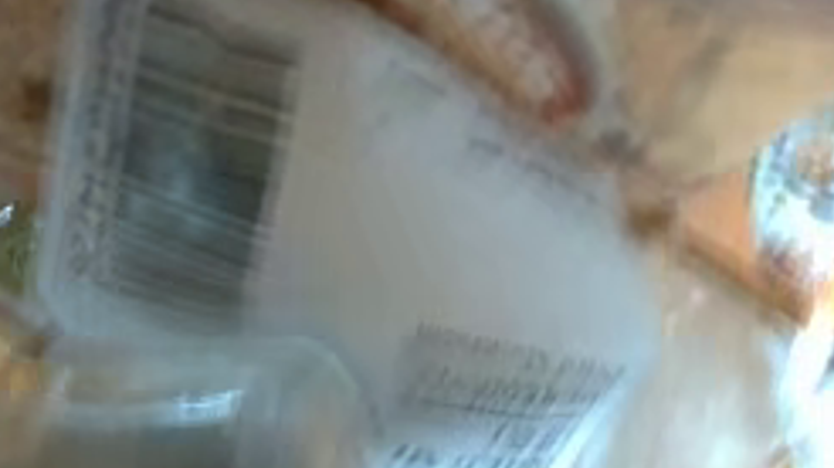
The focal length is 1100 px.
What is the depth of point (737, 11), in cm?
13.2
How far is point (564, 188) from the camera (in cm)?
13.7
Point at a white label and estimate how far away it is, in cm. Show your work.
Pixel: (303, 195)
Endpoints: (70, 86), (619, 396)
Apparent span = sqrt((619 - 70)^2 + (396 - 86)^2) = 630 px
Real span ≈ 7.7 cm
Depth = focal length * real span / apparent span = 1100 * 7.7 / 630 = 13.4 cm
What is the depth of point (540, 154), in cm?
13.5
